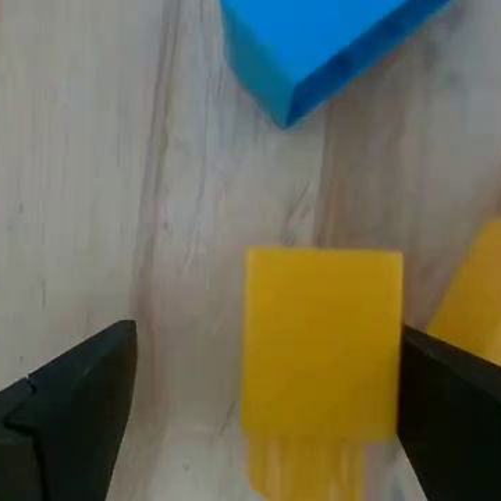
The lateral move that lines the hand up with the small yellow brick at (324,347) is 1.4 cm right.
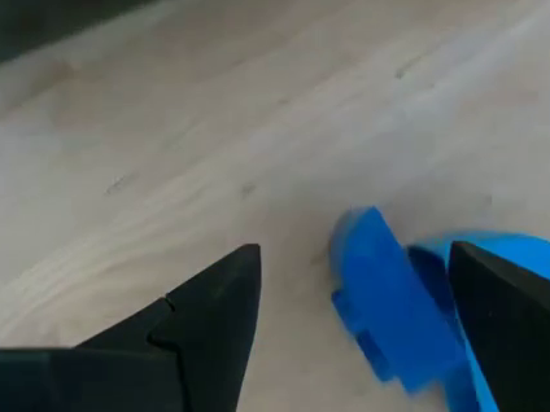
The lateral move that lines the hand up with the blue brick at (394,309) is 1.4 cm right.
